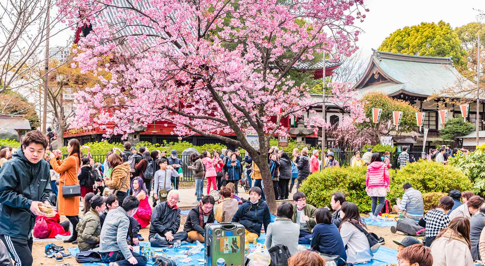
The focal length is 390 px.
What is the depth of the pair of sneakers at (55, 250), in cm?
636.7
